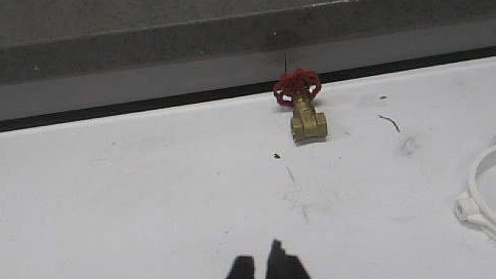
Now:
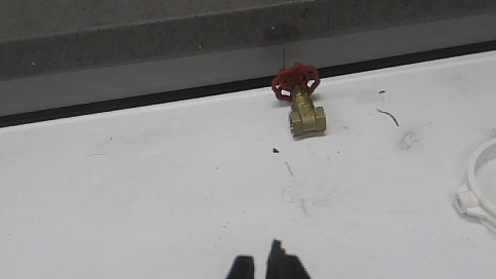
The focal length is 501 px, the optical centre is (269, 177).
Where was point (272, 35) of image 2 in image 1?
[273, 41]
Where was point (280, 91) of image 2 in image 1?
[281, 97]
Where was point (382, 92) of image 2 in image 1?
[383, 98]
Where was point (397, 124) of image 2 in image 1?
[398, 130]
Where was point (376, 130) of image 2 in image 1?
[377, 136]
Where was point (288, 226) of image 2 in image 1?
[290, 232]
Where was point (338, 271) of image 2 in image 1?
[339, 278]
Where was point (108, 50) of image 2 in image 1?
[110, 56]
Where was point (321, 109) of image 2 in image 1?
[322, 115]
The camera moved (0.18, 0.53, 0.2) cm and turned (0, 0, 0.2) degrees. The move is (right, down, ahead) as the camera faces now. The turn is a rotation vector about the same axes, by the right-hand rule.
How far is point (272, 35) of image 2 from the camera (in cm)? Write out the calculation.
Same point in image 1: (273, 41)
Lens distortion: small
Without the rotation = (273, 41) rotated by (0, 0, -0.2) degrees = (273, 41)
Shift in y = 41 − 35 = 6 px, too small to triangulate
Depth by eye ≈ 53.0 cm
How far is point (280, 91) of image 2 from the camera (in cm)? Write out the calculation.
Same point in image 1: (281, 97)
Lens distortion: small
Without the rotation = (281, 97) rotated by (0, 0, -0.2) degrees = (281, 97)
Shift in y = 97 − 91 = 6 px, too small to triangulate
Depth by eye ≈ 53.1 cm
